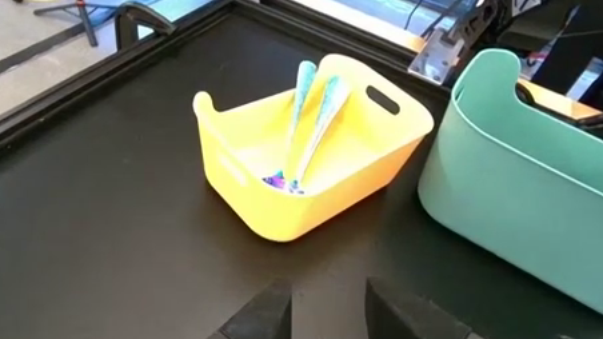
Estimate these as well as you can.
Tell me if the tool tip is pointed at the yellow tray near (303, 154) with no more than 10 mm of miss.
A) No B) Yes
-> A
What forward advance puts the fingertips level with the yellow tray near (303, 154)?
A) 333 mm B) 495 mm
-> A
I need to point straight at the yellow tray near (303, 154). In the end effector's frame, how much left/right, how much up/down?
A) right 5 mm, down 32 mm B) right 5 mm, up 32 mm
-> A
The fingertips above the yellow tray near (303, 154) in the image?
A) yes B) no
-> B
